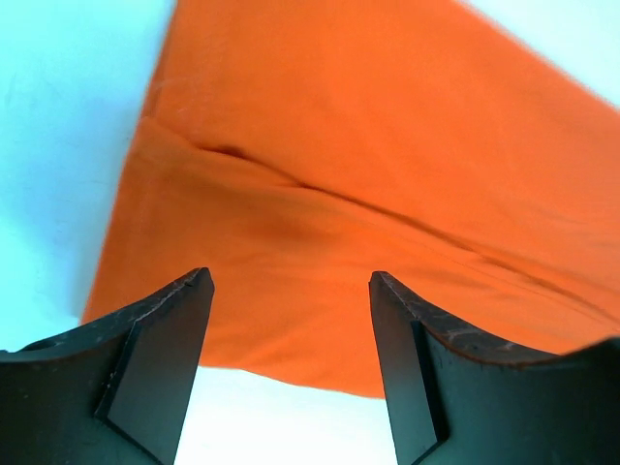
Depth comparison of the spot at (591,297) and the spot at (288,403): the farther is the spot at (591,297).
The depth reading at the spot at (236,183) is 18 cm.
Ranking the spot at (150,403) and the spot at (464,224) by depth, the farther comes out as the spot at (464,224).
